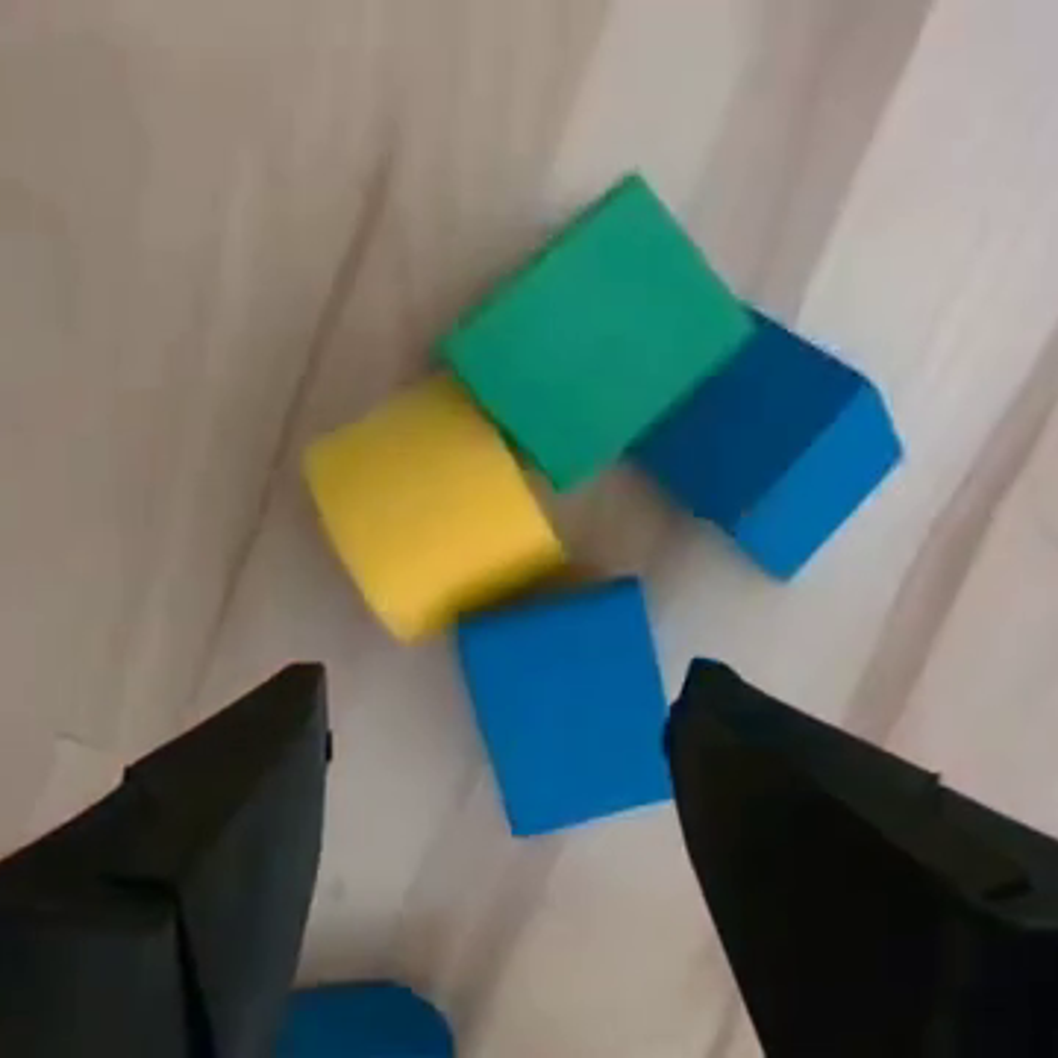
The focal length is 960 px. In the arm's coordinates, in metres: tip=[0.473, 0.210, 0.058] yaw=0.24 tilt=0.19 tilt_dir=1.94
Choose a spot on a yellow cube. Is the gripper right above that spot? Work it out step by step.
Yellow cube: at (427, 501)
Where the gripper would land: (484, 606)
Offset right in the picture ~ -0.009 m
Offset up in the picture ~ 0.017 m
Picture right, in the arm's axes = (cos(yaw), sin(yaw)) = (cos(0.24), sin(0.24)) = (0.971, 0.238)
Picture up, in the arm's axes = (-sin(yaw), cos(yaw)) = (-0.238, 0.971)
Move = offset right * picture right + offset up * picture up = -0.009 * (0.971, 0.238) + 0.017 * (-0.238, 0.971) = (-0.013, 0.014) m
Goal = tip + move = (0.473, 0.210) + (-0.013, 0.014) = (0.460, 0.224) m
Distance to move = sqrt((-0.013)**2 + 0.014**2) = 0.019 m
Lined up (within 0.02 m)? 0.019 < 0.02, so yes
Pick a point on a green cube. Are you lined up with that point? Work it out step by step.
Green cube: at (589, 327)
Where the gripper would land: (484, 606)
Offset right in the picture ~ 0.015 m
Offset up in the picture ~ 0.043 m
Picture right, in the arm's axes = (cos(yaw), sin(yaw)) = (cos(0.24), sin(0.24)) = (0.971, 0.238)
Picture up, in the arm's axes = (-sin(yaw), cos(yaw)) = (-0.238, 0.971)
Move = offset right * picture right + offset up * picture up = 0.015 * (0.971, 0.238) + 0.043 * (-0.238, 0.971) = (0.004, 0.045) m
Goal = tip + move = (0.473, 0.210) + (0.004, 0.045) = (0.477, 0.255) m
Distance to move = sqrt(0.004**2 + 0.045**2) = 0.045 m
Lined up (within 0.02 m)? 0.045 >= 0.02, so no
